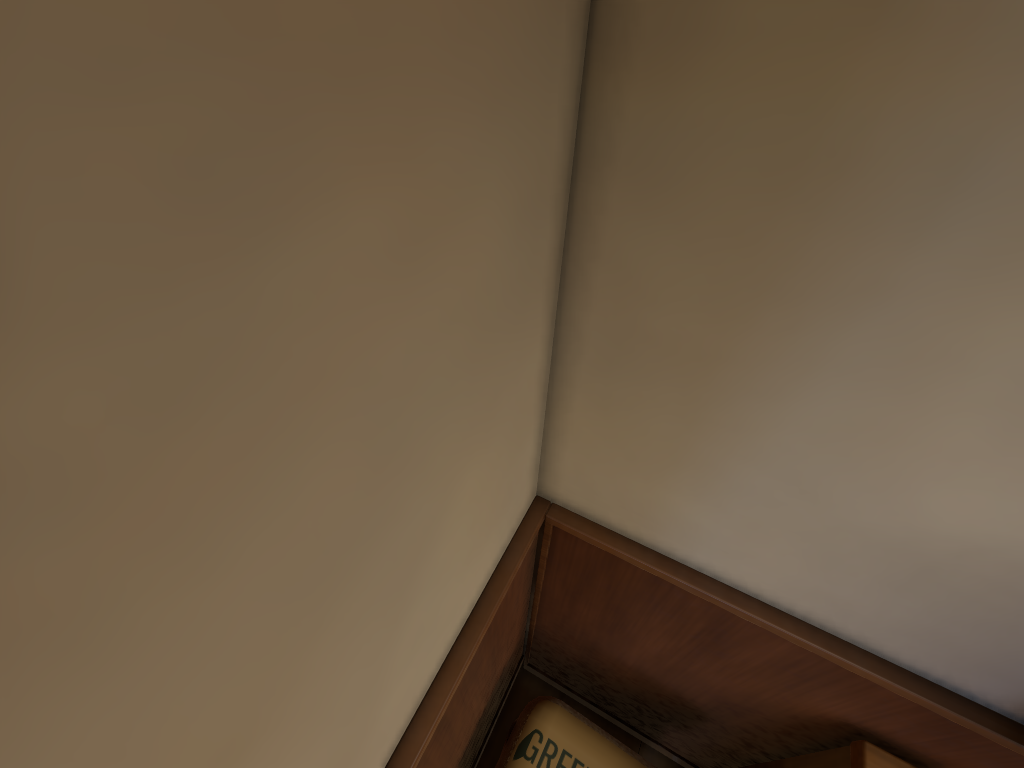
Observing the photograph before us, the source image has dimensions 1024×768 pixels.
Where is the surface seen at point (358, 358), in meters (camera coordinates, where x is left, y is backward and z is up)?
(0.075, -0.214, 0.012)

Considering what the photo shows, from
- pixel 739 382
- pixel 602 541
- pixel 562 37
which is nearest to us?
pixel 562 37

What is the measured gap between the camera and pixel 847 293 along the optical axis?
339 millimetres

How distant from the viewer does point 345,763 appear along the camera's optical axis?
392 mm

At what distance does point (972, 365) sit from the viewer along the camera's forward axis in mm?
330

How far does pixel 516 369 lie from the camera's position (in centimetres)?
43.3

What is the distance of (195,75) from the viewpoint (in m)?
0.116

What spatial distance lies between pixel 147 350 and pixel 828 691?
37.80 inches

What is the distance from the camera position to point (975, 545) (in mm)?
424

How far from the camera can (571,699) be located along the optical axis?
146.3 cm

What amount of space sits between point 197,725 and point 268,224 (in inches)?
8.95

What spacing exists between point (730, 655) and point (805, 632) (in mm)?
201

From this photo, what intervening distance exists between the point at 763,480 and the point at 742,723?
77.9 cm

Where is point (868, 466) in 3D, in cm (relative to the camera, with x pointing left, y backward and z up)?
(-34.3, -42.4, -7.9)

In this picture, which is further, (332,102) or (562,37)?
(562,37)

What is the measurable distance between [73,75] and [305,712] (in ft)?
1.144

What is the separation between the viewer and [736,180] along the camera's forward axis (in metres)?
0.326

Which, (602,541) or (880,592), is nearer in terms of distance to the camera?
(880,592)

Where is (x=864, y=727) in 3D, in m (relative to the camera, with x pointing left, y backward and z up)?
(-0.567, -0.708, -0.552)

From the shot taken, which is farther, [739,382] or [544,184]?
[739,382]

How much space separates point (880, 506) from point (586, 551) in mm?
445

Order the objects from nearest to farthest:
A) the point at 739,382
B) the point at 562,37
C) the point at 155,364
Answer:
1. the point at 155,364
2. the point at 562,37
3. the point at 739,382

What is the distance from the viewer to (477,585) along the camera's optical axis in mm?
608
